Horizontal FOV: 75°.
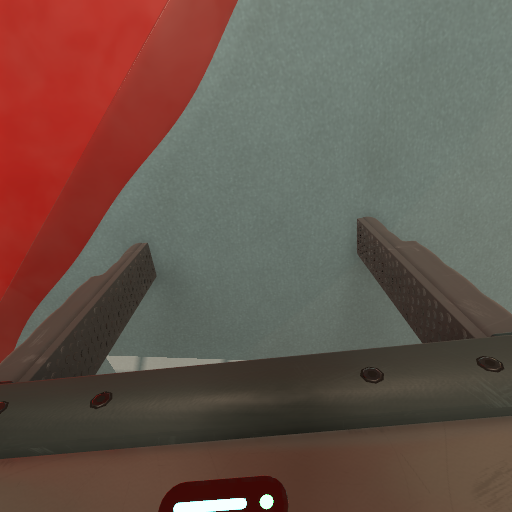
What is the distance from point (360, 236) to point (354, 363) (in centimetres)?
13.3

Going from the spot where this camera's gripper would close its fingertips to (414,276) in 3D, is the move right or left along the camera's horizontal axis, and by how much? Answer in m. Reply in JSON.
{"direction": "right", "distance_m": 0.063}

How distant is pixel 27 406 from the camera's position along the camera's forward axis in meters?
0.073

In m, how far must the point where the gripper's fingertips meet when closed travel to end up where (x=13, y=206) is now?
0.169

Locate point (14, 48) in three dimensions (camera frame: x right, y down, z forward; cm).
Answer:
(-14.0, -12.0, 19.2)

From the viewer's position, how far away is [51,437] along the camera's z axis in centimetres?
6.5

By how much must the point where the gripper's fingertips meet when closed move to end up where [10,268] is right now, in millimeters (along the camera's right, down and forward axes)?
(-181, 14, 38)

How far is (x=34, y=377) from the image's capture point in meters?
0.101

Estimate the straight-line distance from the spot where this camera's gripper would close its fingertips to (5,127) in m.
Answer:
0.174

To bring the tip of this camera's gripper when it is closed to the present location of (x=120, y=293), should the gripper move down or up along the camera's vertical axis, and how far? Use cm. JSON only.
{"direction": "down", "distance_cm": 2.3}

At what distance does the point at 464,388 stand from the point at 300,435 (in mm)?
33

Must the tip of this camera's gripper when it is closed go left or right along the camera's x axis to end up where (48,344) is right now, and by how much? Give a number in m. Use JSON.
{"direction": "left", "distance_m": 0.069}

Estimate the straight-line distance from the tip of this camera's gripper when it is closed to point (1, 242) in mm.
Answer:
184

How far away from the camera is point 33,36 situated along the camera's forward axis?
189 mm

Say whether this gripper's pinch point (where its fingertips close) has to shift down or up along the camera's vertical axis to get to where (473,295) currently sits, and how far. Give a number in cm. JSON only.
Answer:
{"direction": "down", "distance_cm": 1.8}

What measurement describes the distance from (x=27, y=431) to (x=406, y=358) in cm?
8.0

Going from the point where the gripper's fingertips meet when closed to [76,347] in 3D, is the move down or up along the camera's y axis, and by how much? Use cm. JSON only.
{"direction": "down", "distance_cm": 3.9}

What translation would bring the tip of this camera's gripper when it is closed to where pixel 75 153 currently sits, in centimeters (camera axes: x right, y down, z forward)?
(-11.5, -6.1, 0.6)

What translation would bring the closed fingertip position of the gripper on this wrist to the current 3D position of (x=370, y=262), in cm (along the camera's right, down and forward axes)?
(6.5, 0.9, -2.6)

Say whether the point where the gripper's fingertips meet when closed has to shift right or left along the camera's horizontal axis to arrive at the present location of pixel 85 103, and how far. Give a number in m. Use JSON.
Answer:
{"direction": "left", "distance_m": 0.103}
